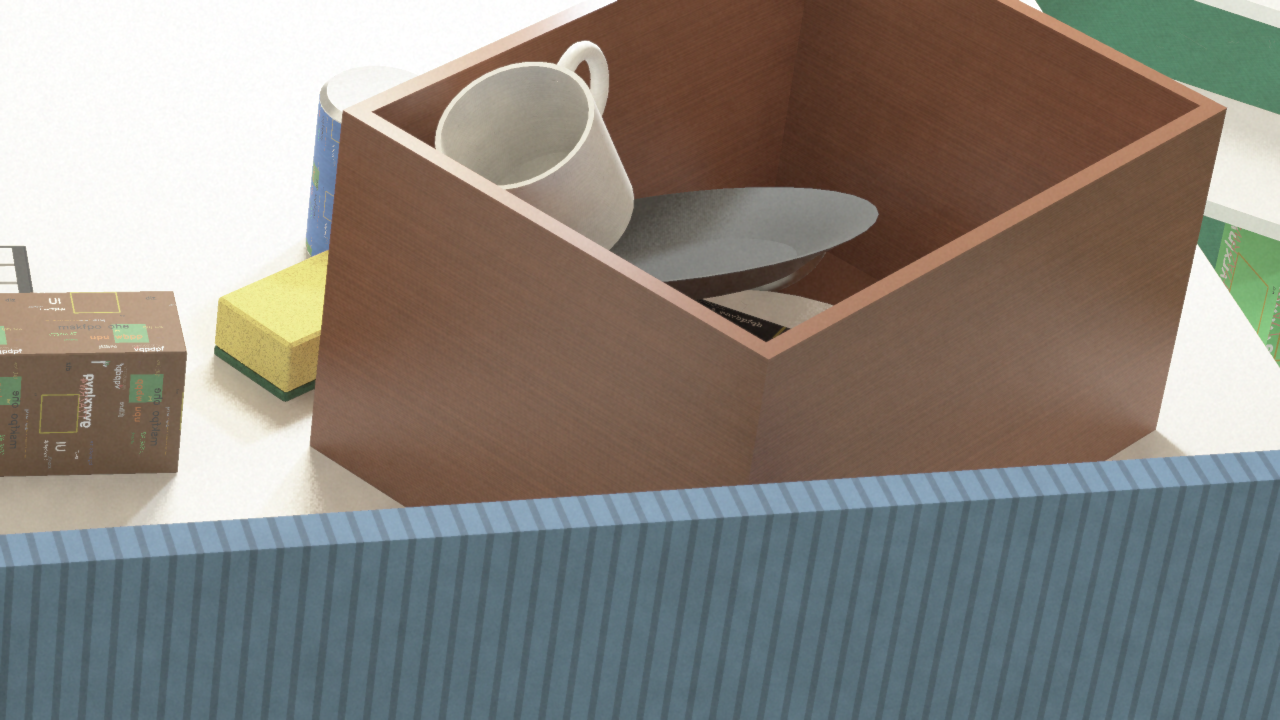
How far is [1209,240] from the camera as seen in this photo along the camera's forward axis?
447.0 cm

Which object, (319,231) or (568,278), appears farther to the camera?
(319,231)

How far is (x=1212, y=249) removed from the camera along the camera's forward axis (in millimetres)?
4457

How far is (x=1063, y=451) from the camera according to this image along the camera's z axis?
265.7 cm

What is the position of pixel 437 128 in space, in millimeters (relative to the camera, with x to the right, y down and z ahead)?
(-108, -124, 2505)

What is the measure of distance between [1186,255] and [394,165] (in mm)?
476

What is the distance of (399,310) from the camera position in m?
2.528

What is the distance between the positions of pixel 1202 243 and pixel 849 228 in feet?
6.401

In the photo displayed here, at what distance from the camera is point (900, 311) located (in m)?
2.433

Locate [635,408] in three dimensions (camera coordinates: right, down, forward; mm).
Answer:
(-2, 25, 2430)

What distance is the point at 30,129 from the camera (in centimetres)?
286.3

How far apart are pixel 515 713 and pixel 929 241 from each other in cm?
98.3

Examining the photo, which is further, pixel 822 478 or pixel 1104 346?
pixel 1104 346

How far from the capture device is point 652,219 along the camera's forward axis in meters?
2.652

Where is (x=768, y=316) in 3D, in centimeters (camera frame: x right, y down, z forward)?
(7.5, -2.6, 275.3)

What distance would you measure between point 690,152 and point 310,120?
0.275m

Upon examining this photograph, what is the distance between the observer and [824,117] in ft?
9.228

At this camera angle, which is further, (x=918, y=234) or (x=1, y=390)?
(x=918, y=234)

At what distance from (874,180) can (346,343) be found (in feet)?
1.294

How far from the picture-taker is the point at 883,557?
1.864m

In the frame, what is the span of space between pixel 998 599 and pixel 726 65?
0.908 metres
